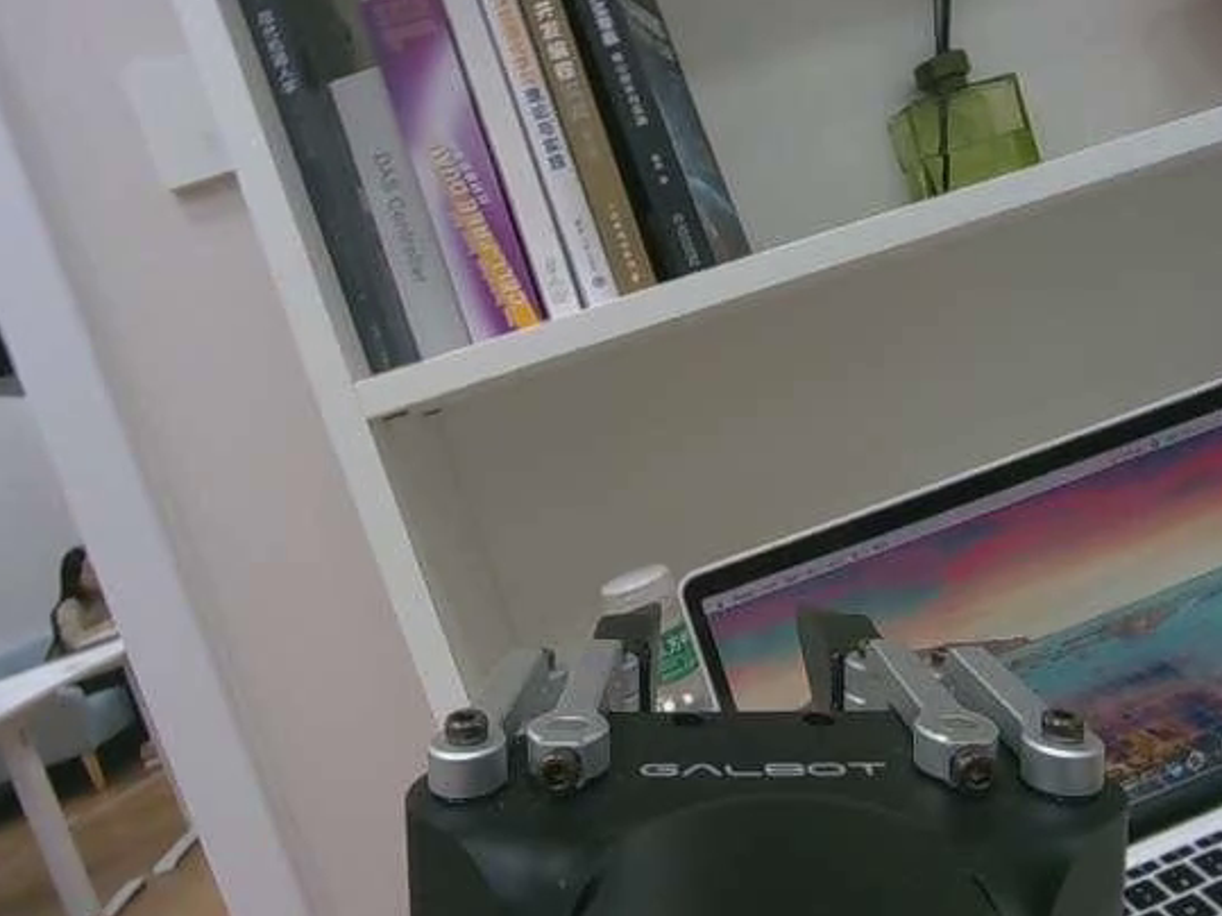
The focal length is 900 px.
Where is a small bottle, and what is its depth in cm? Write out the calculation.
Pixel: (960, 134)
Edge pixels: (892, 138), (1020, 98)
Size in the image = sqrt((1020 - 892)**2 + (138 - 98)**2) = 134 px
Real size ~ 9.8 cm
Depth = focal length * real size / size in the image = 900 * 9.8 / 134 = 65.8 cm
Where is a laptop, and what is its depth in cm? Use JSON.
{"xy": [1125, 558], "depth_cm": 42.3}
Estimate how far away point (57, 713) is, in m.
3.970
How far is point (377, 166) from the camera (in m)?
0.494
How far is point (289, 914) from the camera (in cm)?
64.9
